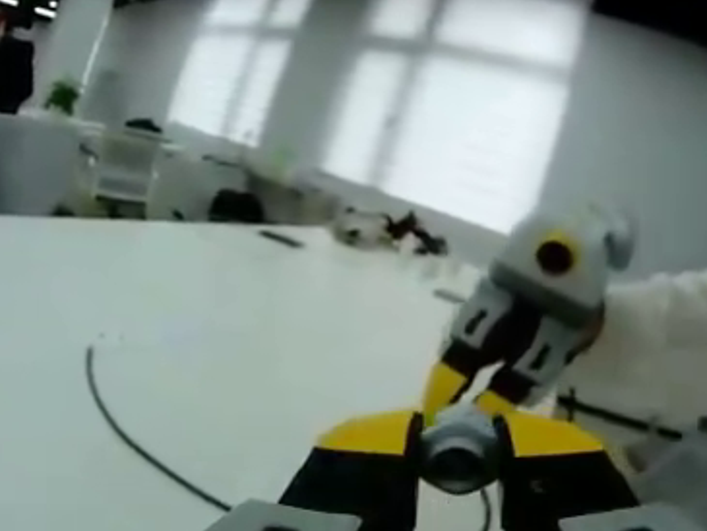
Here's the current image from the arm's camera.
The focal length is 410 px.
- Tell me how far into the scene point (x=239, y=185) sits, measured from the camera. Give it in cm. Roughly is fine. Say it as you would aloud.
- one hundred ninety-seven centimetres
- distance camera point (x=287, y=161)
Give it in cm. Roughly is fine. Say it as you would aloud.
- three hundred sixteen centimetres
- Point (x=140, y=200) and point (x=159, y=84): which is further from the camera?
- point (x=159, y=84)
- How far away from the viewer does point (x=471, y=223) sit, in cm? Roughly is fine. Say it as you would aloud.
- two hundred fifty-one centimetres
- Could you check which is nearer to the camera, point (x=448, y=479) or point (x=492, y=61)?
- point (x=448, y=479)
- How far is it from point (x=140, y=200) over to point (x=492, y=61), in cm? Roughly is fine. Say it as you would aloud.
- two hundred seventy-one centimetres
